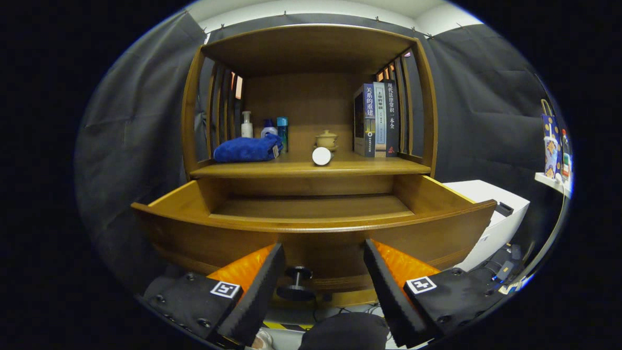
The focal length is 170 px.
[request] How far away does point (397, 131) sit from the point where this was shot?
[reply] 45.2 centimeters
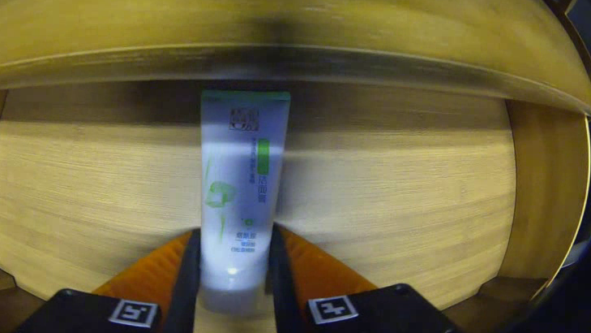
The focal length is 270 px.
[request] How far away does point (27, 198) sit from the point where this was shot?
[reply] 12.8 centimeters
